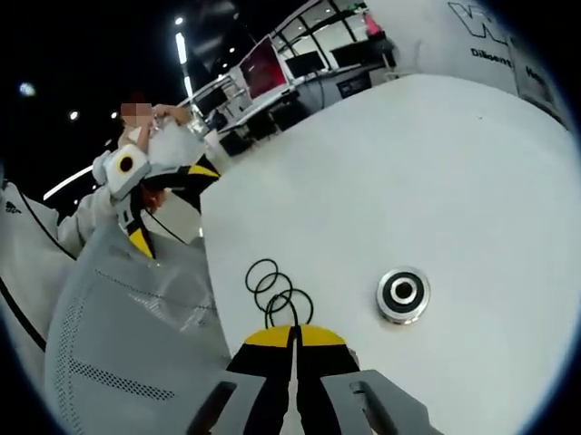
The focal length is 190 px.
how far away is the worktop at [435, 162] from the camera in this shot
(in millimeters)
194 millimeters
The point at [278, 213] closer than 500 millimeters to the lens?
yes
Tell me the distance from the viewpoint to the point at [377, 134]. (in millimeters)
300 millimeters
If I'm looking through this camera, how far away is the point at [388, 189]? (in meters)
0.205 meters
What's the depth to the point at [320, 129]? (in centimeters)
43.3 centimeters
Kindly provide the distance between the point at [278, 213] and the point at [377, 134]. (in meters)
0.238 meters
